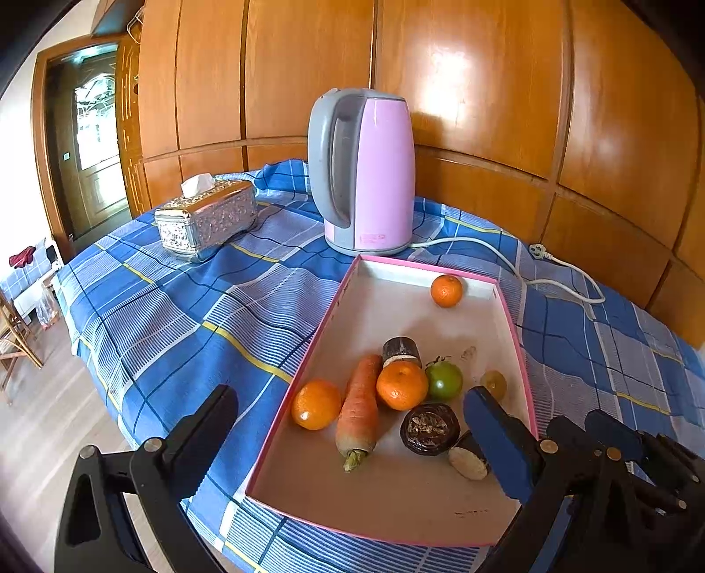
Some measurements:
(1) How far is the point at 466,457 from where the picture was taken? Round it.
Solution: approx. 6 inches
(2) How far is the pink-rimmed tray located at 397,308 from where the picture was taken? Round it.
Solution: approx. 12 inches
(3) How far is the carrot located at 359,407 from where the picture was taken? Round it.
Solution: approx. 7 inches
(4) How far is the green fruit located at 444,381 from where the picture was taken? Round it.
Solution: approx. 8 inches
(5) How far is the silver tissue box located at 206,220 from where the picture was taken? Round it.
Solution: approx. 15 inches
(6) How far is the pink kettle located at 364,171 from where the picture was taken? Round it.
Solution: approx. 12 inches
